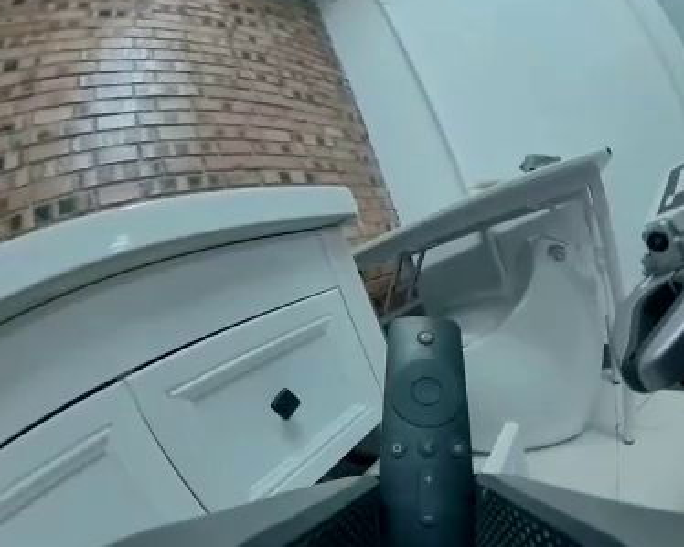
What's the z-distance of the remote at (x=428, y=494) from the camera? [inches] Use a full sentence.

In this image, the depth of the remote at (x=428, y=494) is roughly 3.0 inches.

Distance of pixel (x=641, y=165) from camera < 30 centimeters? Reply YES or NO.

NO

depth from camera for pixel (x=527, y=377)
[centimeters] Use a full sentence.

Along the camera's viewing axis, pixel (x=527, y=377) is 52.1 centimeters out.

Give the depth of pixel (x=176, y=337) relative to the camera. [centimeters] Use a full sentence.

Looking through the camera, pixel (x=176, y=337) is about 27.6 centimeters away.

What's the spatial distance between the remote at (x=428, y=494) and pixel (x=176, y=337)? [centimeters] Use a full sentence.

The distance separating the remote at (x=428, y=494) and pixel (x=176, y=337) is roughly 28.5 centimeters.

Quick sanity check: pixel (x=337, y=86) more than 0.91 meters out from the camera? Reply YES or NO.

YES

